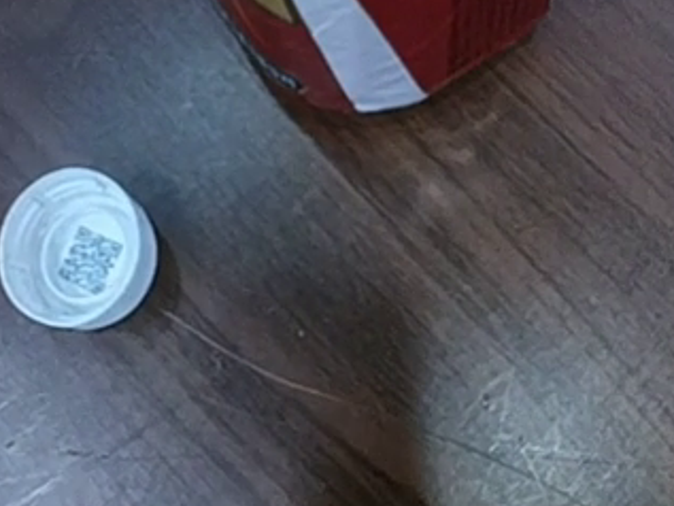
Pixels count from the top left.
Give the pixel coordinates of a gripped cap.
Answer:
I don't see the gripped cap anywhere in the frame.
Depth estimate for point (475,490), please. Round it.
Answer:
It's about 12 cm away.
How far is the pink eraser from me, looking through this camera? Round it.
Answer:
The camera can't see the pink eraser from here.
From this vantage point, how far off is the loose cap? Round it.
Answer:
I'd estimate 13 cm.
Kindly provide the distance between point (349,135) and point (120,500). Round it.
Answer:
Just about 8 cm.
